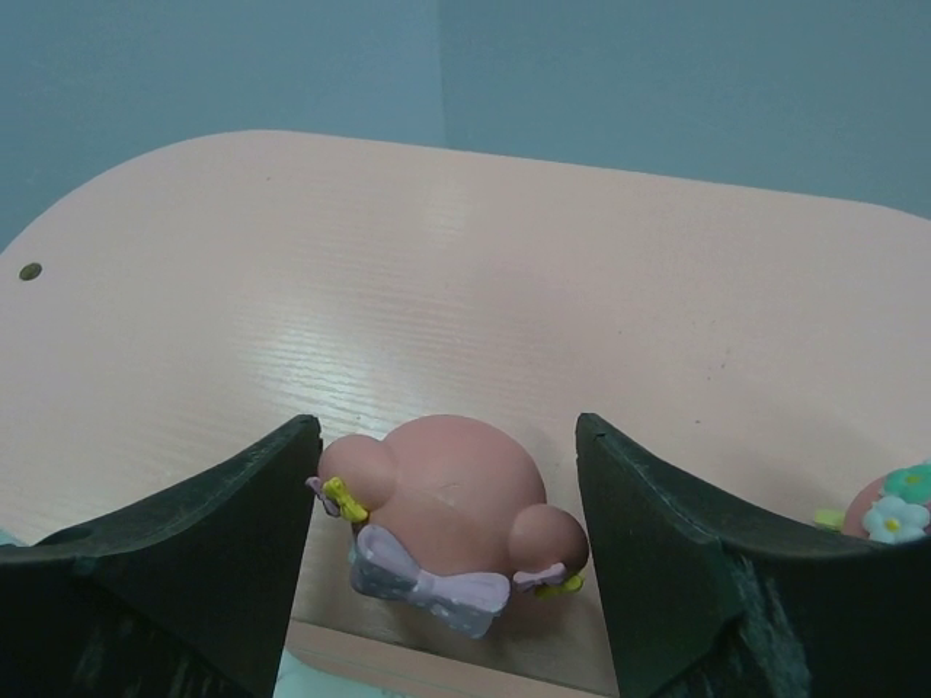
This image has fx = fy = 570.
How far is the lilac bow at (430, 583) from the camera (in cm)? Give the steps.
Physical size ≈ 3.0 cm
Endpoints: (356, 554), (501, 612)
Apparent size = √((501 - 356)² + (612 - 554)²) = 156 px
Distance from the camera = focal length · physical size / apparent size = 570 · 3.0 / 156 = 11.0 cm
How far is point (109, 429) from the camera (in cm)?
17.4
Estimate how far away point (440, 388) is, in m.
0.179
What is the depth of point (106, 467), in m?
0.168
